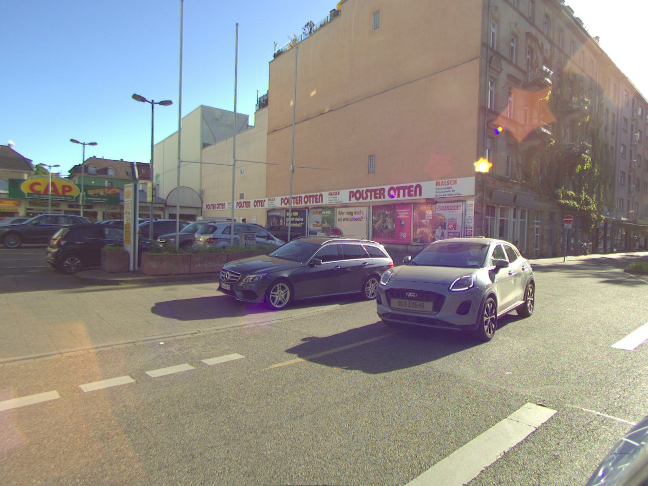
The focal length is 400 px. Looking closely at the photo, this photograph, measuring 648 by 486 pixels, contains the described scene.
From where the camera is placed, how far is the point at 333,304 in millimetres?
9241

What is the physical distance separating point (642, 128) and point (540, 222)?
101 ft

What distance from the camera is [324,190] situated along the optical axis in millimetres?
33807

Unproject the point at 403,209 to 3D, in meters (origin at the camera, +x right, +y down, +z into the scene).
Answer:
(5.21, -2.13, 26.70)

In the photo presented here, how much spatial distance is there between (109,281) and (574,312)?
35.0 feet

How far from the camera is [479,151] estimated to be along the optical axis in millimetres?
22613

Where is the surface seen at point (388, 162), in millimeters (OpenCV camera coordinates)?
(4426, -5356, 27972)

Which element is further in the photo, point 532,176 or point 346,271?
point 532,176

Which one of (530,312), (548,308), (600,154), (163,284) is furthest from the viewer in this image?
(600,154)

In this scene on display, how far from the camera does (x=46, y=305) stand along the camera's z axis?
746 cm

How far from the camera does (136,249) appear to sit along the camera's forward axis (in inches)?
440

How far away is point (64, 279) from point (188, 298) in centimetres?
400

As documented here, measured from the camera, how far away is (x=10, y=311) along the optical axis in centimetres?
692

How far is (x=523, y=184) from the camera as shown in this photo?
87.7 feet

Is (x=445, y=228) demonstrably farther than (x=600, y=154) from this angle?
No

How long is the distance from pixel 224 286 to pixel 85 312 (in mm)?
2629

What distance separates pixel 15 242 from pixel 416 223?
71.4 feet

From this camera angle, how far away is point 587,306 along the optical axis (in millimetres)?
9035

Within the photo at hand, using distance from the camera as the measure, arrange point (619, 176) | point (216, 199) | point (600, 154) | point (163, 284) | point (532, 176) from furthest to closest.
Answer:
point (216, 199), point (619, 176), point (600, 154), point (532, 176), point (163, 284)

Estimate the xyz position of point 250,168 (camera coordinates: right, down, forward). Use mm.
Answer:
(-8380, -8228, 45619)

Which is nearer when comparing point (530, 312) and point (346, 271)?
point (530, 312)

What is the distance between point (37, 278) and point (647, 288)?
1723 cm

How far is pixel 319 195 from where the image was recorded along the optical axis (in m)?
34.4
